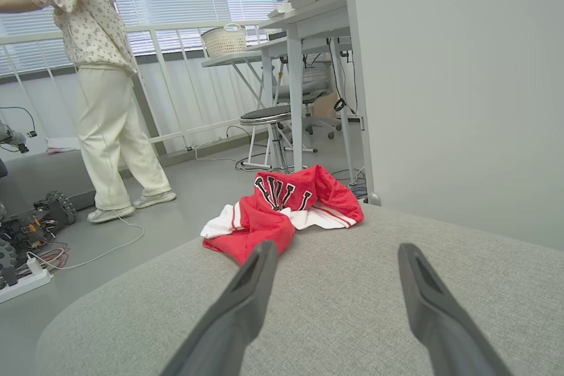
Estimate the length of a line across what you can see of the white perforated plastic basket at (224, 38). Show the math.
Real span: about 28.8 cm
Edge pixels: (203, 43), (245, 35)
Span in the image = sqrt((245 - 203)^2 + (43 - 35)^2) = 43 px
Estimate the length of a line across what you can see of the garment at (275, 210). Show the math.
Real span: about 23.1 cm
Edge pixels: (204, 238), (343, 185)
Span in the image = sqrt((343 - 204)^2 + (238 - 185)^2) = 149 px
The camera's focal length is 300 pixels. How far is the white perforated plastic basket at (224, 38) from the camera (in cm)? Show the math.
Depth = focal length * real span / span in the image = 300 * 28.8 / 43 = 200.9 cm
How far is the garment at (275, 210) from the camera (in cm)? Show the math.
Depth = focal length * real span / span in the image = 300 * 23.1 / 149 = 46.5 cm
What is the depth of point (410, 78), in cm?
64.7
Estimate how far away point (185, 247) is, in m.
0.509
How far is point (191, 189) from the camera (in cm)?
217.0
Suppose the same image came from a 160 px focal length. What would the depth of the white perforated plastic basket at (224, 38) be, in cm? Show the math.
Depth = focal length * real span / span in the image = 160 * 28.8 / 43 = 107.2 cm
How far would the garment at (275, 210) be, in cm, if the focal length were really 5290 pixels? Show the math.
Depth = focal length * real span / span in the image = 5290 * 23.1 / 149 = 820.1 cm
